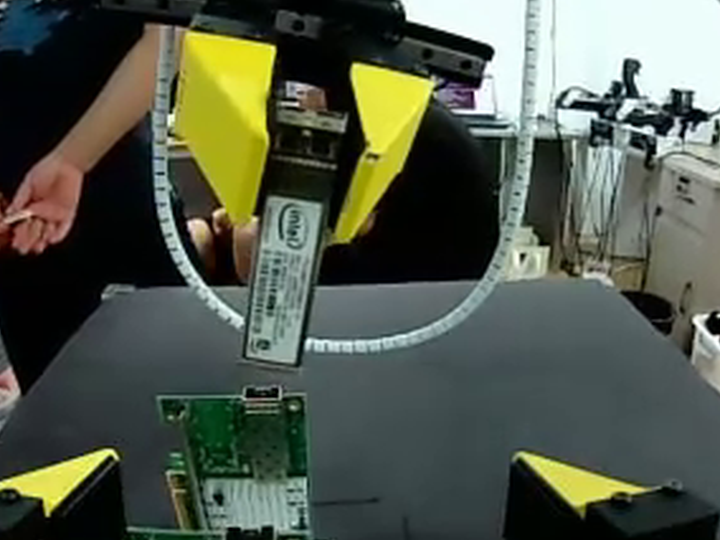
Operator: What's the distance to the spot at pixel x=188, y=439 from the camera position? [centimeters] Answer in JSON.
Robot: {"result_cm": 21.7}
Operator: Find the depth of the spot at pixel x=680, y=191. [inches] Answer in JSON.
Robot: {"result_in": 69.3}
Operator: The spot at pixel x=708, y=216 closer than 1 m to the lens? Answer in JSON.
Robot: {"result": false}
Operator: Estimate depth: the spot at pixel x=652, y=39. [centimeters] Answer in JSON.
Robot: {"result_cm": 257.9}
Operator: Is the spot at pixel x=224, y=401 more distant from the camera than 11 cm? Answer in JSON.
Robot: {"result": true}
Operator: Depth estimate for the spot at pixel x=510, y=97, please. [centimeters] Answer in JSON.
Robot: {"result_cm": 271.1}
